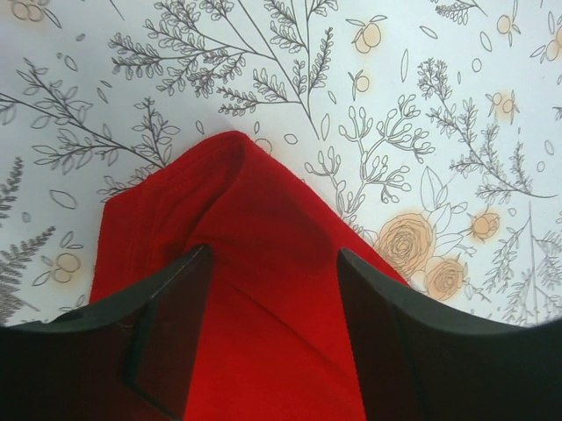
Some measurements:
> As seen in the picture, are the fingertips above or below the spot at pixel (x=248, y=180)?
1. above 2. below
2
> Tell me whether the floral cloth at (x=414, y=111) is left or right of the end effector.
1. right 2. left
1
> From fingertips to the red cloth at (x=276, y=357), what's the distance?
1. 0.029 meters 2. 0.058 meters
2
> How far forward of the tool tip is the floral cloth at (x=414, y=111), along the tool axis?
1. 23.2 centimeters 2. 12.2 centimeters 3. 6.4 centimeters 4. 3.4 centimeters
3
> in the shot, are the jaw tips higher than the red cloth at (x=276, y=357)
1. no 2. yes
2
